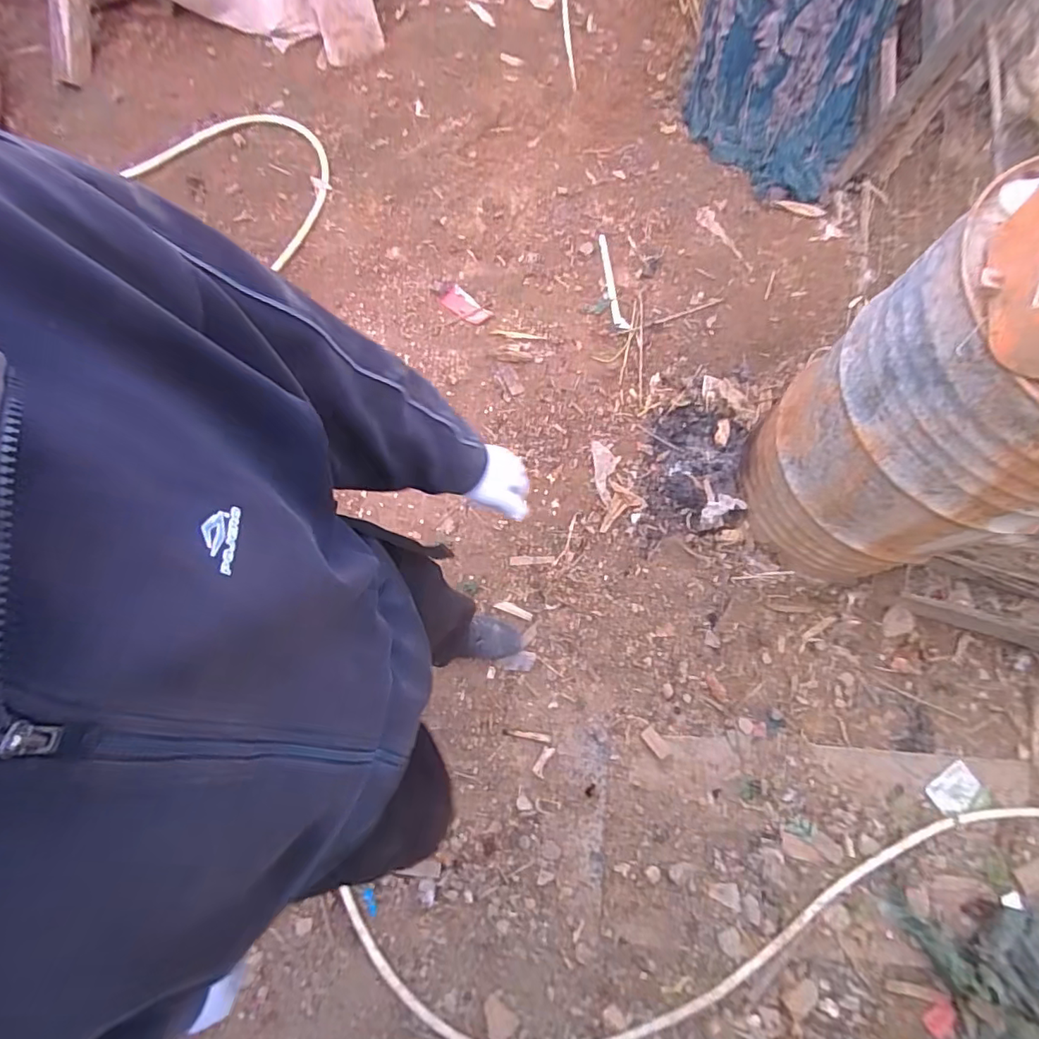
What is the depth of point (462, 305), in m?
1.575
